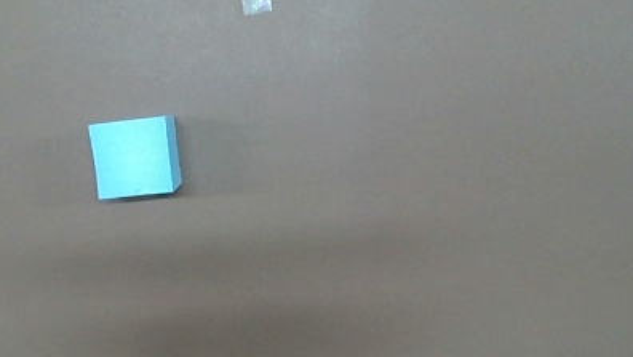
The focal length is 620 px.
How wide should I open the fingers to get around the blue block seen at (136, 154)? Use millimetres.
Something like 66 mm.
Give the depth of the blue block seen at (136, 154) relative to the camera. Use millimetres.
It's roughly 492 mm from the lens.
